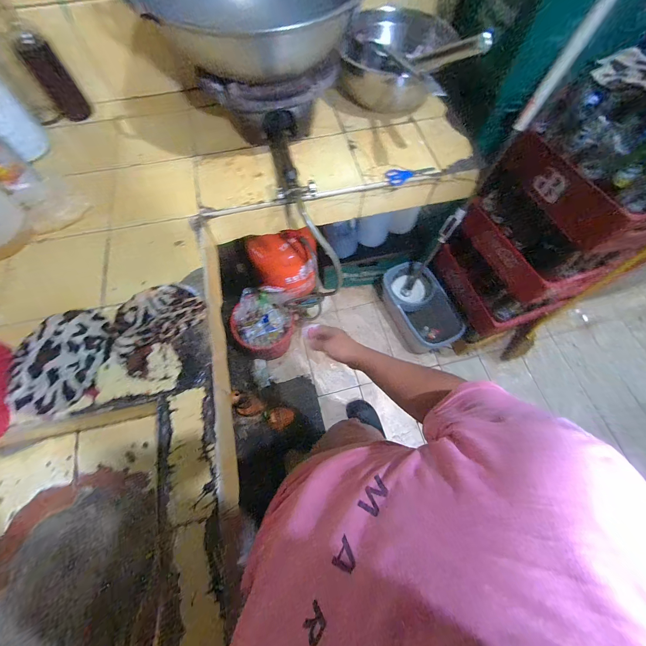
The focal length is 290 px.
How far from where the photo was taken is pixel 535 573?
0.463 ft

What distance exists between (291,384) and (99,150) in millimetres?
1003

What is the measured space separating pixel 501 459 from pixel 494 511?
0.101ft

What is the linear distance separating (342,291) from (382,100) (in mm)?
809

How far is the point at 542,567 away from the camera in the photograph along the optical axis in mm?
141

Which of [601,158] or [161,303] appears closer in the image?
[161,303]

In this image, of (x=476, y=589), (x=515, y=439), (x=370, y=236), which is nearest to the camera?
(x=476, y=589)

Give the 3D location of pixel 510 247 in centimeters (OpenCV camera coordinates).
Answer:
(59.5, -23.9, 90.8)

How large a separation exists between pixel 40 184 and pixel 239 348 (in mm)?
836

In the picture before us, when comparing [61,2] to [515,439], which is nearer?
[515,439]

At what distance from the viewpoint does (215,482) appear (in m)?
0.437

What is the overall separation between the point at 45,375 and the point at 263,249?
2.379 ft

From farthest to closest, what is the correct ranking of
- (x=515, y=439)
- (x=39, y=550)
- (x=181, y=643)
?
(x=39, y=550) > (x=181, y=643) > (x=515, y=439)

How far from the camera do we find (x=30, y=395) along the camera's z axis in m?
0.469

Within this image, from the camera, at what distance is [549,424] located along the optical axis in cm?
19.1

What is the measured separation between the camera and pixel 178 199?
26.36 inches

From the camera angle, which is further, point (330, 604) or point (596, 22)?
point (596, 22)

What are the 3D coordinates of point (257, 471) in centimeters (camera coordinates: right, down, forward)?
(-25.4, 57.4, 110.5)

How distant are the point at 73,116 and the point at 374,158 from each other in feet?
2.627

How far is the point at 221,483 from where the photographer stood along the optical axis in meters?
0.440

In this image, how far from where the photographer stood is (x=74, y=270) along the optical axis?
700 mm

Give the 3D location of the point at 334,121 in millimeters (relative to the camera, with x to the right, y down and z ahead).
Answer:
(32, -533, 757)

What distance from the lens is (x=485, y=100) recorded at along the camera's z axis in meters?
0.764
